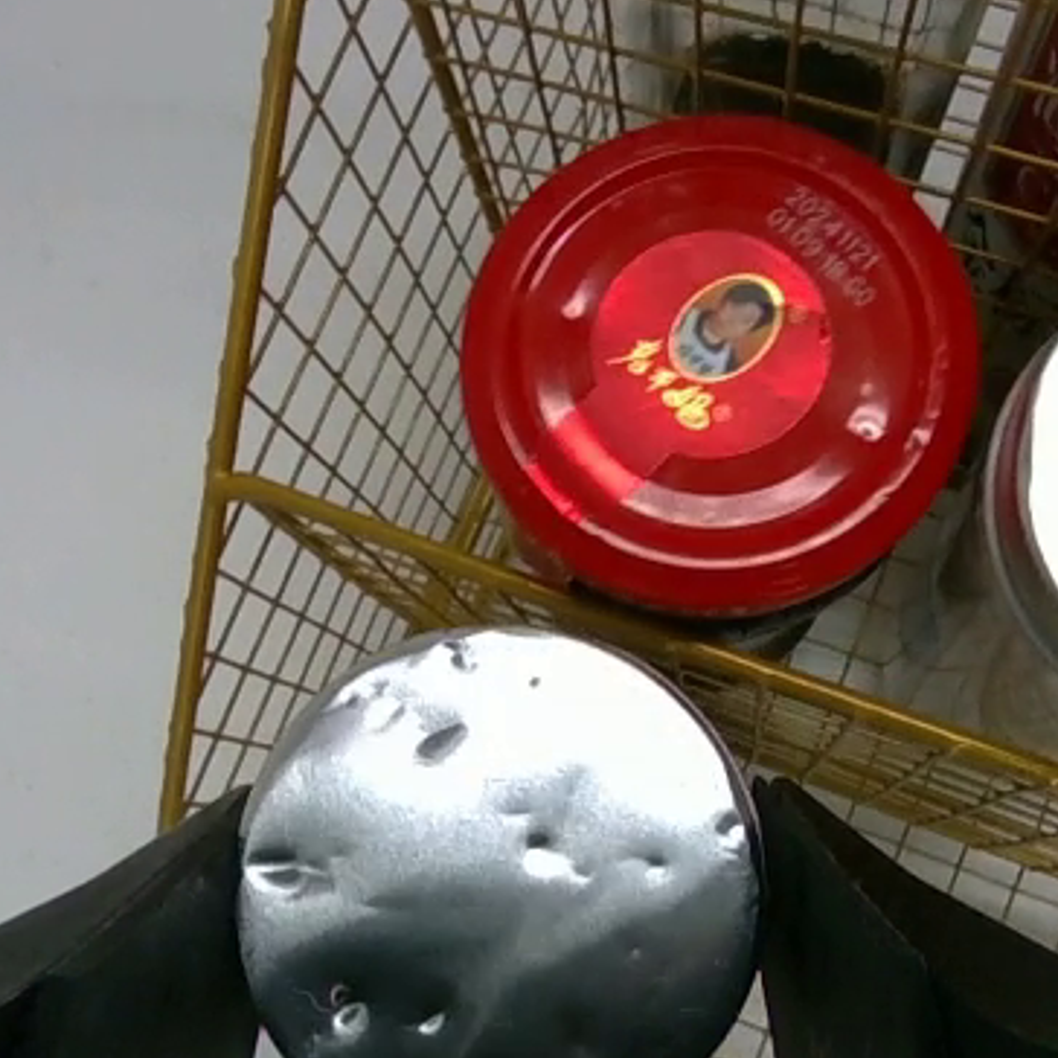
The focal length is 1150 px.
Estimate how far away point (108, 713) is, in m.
0.33
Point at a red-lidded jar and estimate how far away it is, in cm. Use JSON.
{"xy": [722, 332], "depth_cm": 14.4}
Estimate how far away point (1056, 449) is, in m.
0.12
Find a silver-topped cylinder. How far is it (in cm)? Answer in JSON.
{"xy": [498, 919], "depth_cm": 11.5}
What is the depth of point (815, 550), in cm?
14.0
